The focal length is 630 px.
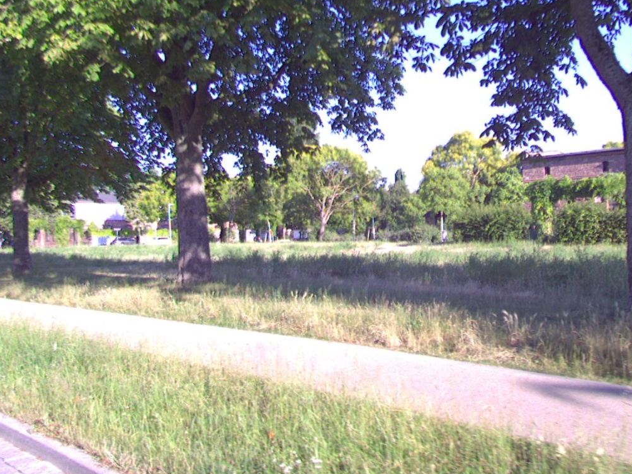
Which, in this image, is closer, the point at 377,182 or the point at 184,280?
the point at 184,280

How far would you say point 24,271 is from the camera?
57.7ft

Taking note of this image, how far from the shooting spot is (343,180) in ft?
202

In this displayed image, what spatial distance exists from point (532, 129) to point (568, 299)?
397cm

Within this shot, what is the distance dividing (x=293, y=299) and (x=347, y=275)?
2361mm

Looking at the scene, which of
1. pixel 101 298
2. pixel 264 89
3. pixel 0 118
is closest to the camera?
pixel 101 298

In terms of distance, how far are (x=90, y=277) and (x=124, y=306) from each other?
15.3 ft

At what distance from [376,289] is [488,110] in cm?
336

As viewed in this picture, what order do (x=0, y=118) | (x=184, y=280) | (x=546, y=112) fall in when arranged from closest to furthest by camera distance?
(x=546, y=112) < (x=184, y=280) < (x=0, y=118)

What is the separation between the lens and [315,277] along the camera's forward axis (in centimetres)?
1101

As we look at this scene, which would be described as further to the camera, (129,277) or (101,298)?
(129,277)

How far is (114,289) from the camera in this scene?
42.0 feet

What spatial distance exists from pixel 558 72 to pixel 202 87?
732 cm

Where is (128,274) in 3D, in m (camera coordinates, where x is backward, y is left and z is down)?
(-14.60, 4.16, 0.82)

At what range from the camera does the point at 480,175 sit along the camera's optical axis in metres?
53.7

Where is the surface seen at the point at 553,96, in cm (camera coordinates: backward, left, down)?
(-1132, -443, -255)

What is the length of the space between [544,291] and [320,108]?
10.0 metres

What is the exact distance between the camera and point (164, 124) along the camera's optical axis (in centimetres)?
1664

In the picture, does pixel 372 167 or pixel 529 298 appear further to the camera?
pixel 372 167

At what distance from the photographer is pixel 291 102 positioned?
16918 mm

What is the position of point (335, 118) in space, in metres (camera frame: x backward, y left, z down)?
(-16.77, -0.56, -3.09)

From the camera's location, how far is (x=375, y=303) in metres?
8.27

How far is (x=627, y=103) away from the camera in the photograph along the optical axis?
693 centimetres
